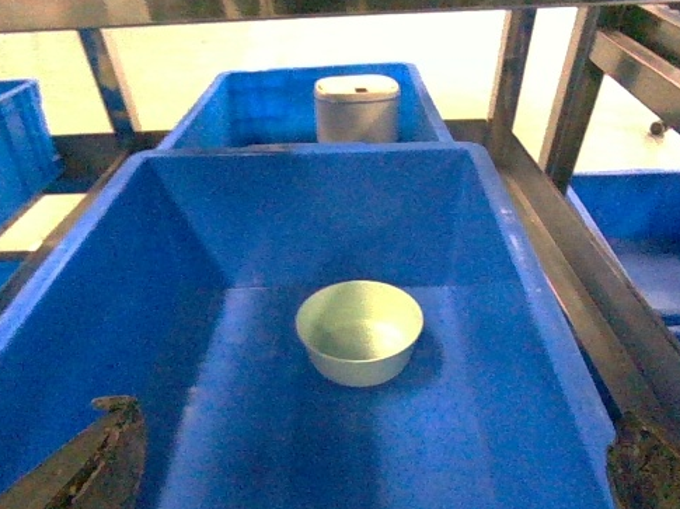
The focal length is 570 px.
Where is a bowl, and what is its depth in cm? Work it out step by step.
Pixel: (358, 333)
Endpoints: (297, 333), (419, 333)
Apparent size = 419 - 297 = 122 px
Actual size ≈ 11.6 cm
Distance = focal length · actual size / apparent size = 570 · 11.6 / 122 = 54.2 cm
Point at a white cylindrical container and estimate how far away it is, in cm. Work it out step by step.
Pixel: (356, 104)
Endpoints: (316, 108), (398, 108)
Apparent size = 398 - 316 = 82 px
Actual size ≈ 12.8 cm
Distance = focal length · actual size / apparent size = 570 · 12.8 / 82 = 89.0 cm
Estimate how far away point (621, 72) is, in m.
0.76
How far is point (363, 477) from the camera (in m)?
0.46
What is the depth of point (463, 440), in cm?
48.1
